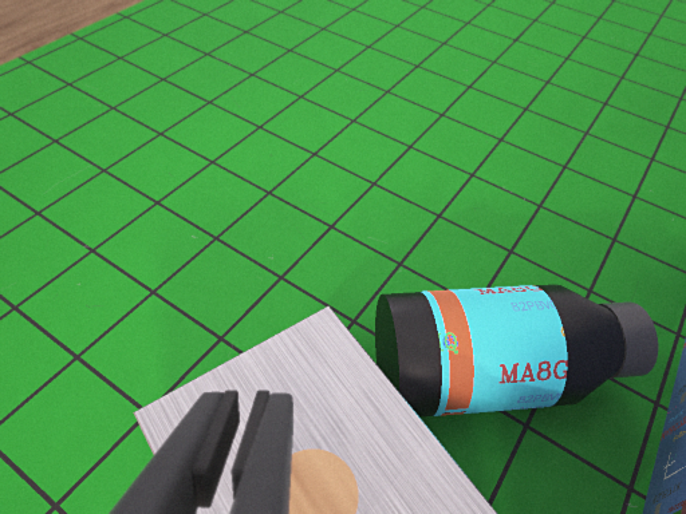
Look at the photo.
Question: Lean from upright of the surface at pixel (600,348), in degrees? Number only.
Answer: 45

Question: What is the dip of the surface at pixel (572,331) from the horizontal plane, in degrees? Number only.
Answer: 19

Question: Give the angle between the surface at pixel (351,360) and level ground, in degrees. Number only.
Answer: 0

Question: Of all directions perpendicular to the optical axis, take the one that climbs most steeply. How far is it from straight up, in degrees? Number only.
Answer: 50

